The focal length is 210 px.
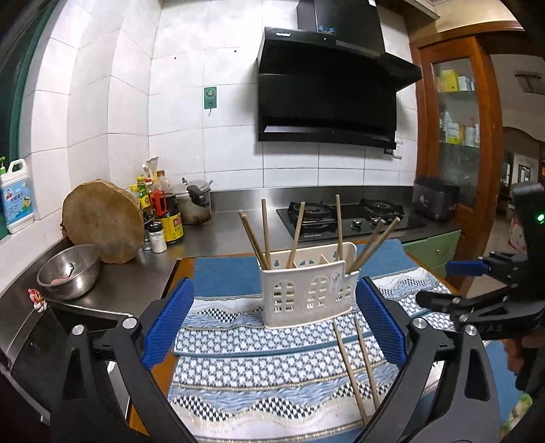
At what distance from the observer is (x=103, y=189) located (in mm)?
511

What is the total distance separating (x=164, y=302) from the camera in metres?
0.084

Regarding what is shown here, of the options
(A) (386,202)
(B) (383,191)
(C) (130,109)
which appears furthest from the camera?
(B) (383,191)

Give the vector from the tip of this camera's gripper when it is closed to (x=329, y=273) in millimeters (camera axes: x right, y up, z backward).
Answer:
(95, -58, -220)

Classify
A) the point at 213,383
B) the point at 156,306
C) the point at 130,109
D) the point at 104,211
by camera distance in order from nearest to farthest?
the point at 156,306 < the point at 213,383 < the point at 104,211 < the point at 130,109

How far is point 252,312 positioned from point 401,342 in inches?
15.92

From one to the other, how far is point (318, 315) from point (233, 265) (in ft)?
0.956

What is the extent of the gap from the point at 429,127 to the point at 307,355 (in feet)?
5.375

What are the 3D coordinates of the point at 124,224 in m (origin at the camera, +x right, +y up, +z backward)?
(-0.499, -0.013, -0.565)

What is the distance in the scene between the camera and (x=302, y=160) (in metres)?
1.178

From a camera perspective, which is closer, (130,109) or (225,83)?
(130,109)

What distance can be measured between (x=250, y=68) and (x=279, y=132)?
0.428 meters

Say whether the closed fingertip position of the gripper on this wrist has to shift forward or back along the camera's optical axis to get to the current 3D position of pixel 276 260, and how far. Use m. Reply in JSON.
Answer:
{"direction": "forward", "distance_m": 0.260}

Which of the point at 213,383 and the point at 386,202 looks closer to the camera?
the point at 213,383

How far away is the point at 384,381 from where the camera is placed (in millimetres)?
236

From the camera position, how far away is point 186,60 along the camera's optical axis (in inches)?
33.69

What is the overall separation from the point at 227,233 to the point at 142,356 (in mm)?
839

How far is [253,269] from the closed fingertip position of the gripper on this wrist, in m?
0.453

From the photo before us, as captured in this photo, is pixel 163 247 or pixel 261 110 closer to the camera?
pixel 163 247

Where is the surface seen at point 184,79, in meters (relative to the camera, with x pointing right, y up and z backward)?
(-0.503, 0.787, -0.899)

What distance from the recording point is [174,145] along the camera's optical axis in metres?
1.021

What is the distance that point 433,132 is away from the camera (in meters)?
1.106

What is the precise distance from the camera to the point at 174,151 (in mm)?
1032

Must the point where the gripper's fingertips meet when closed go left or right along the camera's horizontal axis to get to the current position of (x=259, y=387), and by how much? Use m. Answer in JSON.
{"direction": "left", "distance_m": 0.024}

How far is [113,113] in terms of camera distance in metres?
0.575

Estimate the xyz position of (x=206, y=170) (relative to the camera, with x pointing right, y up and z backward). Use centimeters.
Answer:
(-38.2, 27.5, -110.3)

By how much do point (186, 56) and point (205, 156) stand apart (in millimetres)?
641
